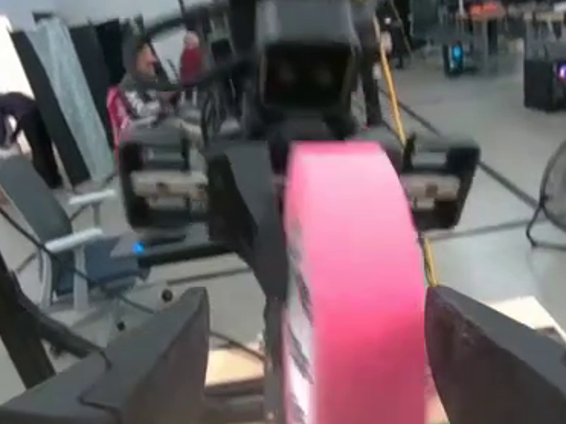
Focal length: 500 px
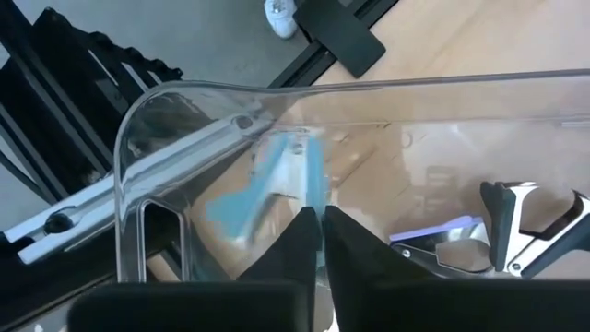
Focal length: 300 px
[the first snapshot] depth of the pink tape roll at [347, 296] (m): 0.11
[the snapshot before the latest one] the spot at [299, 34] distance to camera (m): 0.23
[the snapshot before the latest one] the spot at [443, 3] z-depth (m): 5.90
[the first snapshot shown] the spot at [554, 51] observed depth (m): 4.88
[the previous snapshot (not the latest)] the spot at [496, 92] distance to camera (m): 5.76
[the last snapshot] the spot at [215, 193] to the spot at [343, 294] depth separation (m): 0.14
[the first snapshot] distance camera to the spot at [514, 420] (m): 0.07
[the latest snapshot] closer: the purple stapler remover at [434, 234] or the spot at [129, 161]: spot at [129, 161]
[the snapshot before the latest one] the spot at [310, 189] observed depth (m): 0.13
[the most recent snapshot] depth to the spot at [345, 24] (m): 0.19
